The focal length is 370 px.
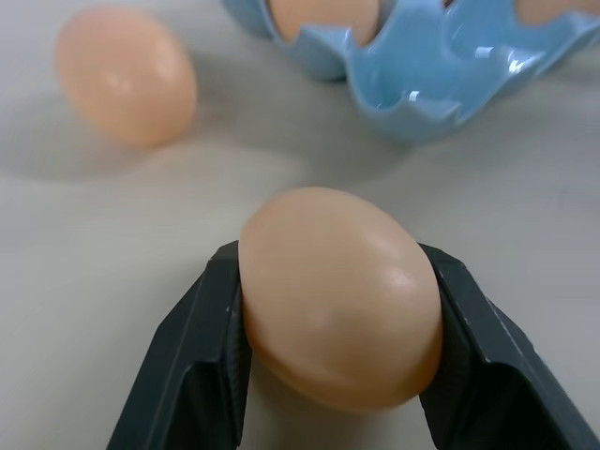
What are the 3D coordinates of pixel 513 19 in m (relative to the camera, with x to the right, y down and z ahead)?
(0.088, -0.085, 0.150)

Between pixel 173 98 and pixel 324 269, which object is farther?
pixel 173 98

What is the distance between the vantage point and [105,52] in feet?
0.355

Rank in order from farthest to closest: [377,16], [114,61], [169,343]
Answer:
[377,16]
[114,61]
[169,343]

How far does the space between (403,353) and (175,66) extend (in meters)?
0.106

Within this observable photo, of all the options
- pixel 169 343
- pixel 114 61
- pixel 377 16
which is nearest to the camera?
pixel 169 343

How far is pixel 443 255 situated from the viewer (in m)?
0.082

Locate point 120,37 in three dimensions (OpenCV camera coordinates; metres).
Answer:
(-0.054, -0.057, 0.110)

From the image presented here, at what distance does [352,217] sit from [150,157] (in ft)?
0.273

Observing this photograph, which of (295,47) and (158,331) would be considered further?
(295,47)

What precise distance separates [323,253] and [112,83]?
0.086 metres

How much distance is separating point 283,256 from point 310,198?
1.6 cm

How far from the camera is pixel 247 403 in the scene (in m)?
0.073

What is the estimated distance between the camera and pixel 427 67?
134mm

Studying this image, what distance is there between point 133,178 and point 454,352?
0.348ft

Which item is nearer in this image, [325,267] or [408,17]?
[325,267]

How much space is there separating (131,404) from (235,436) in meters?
0.019

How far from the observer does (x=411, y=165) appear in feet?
0.426

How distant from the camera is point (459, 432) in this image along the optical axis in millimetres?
64

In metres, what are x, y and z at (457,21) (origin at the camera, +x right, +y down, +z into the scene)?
(0.064, -0.083, 0.148)

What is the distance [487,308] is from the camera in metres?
0.067

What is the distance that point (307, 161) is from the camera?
129 millimetres

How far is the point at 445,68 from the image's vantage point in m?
0.133
